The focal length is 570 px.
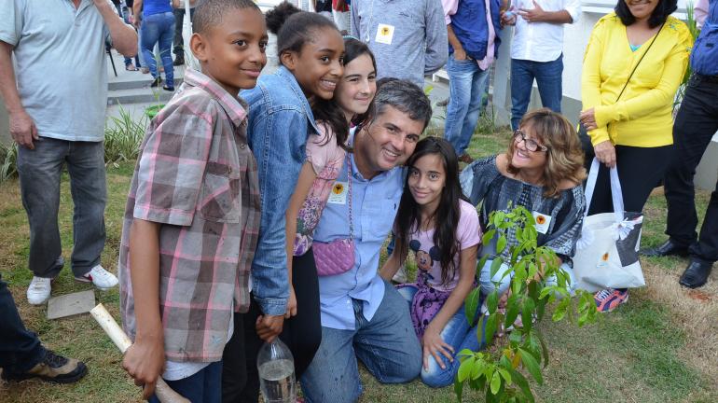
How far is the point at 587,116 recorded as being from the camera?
2.96m

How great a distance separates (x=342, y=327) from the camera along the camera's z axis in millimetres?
2438

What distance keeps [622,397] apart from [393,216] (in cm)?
124

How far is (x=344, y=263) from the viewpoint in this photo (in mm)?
2359

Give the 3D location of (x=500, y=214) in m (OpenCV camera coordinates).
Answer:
(0.47, 0.04, 1.87)

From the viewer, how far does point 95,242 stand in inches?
123

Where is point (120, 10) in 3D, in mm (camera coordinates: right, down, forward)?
(-4615, -3694, 10945)

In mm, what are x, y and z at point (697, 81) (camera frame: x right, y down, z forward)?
(1897, -673, 3172)

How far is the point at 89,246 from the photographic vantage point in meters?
3.11

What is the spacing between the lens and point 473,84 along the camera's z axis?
17.0 ft

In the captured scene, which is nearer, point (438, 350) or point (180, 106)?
point (180, 106)

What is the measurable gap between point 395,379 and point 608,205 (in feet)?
5.32

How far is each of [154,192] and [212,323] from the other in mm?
377

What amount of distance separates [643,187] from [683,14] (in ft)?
8.50

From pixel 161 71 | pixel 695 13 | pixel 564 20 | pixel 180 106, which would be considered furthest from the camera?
pixel 161 71

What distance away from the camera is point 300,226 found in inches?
77.0

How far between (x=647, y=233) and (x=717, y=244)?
0.73m

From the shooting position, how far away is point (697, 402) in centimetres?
237

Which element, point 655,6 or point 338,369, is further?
point 655,6

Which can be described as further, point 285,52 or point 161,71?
point 161,71

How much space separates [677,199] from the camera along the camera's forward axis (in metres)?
3.47

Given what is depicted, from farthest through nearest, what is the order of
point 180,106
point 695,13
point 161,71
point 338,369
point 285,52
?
point 161,71 > point 695,13 > point 338,369 > point 285,52 > point 180,106

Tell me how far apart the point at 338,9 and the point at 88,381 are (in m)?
3.77
